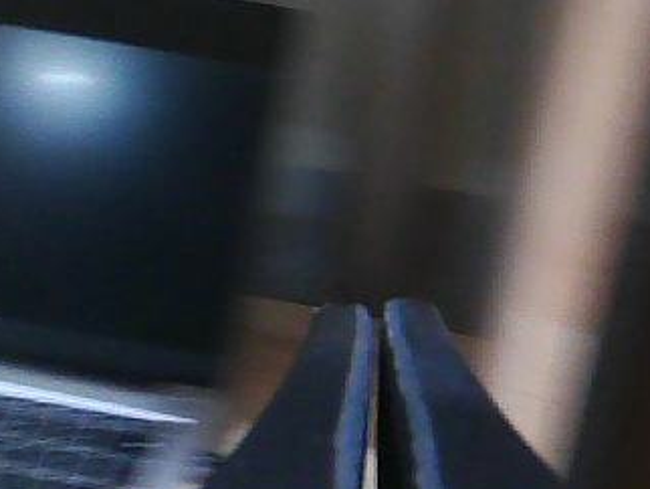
### More than 9.1in between the camera and the spot at x=198, y=306? Yes or no?
yes

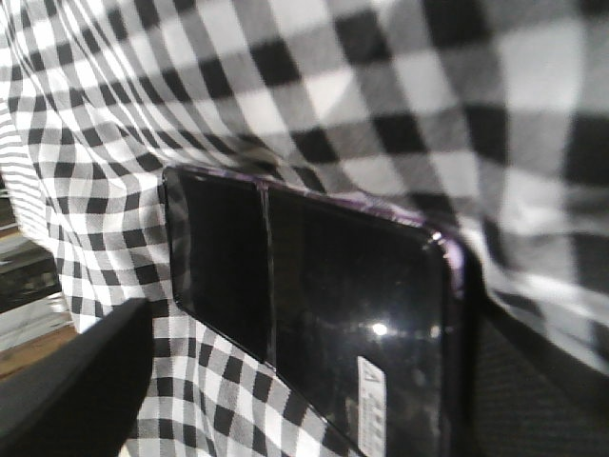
### More than 3in between the camera and the spot at x=79, y=69? Yes or no?
yes

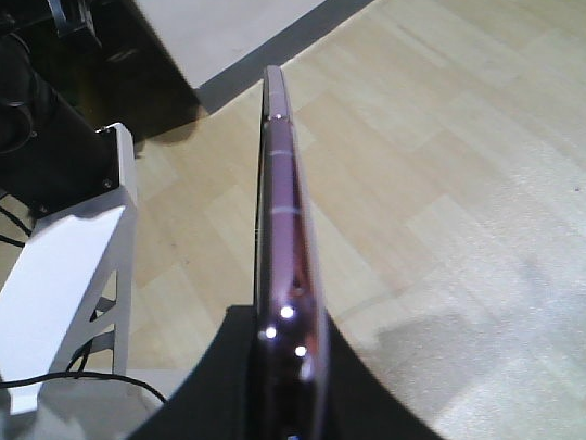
### More than 1.4in between the camera and the spot at x=157, y=424? Yes or no?
yes

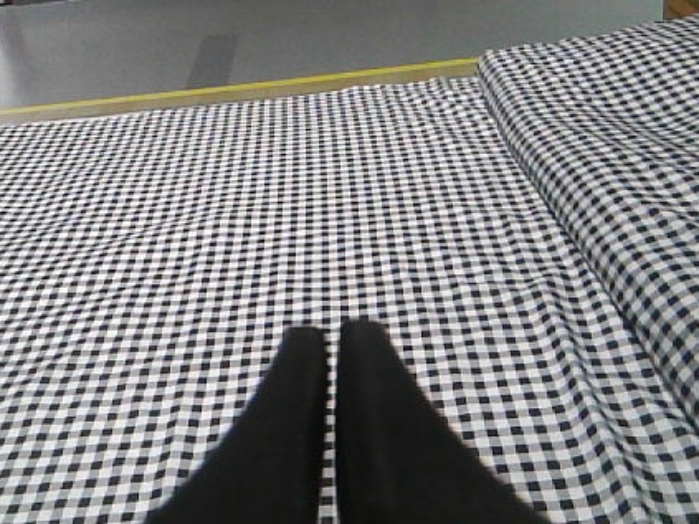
### More than 80in between the camera and the spot at x=61, y=157? Yes or no?
no

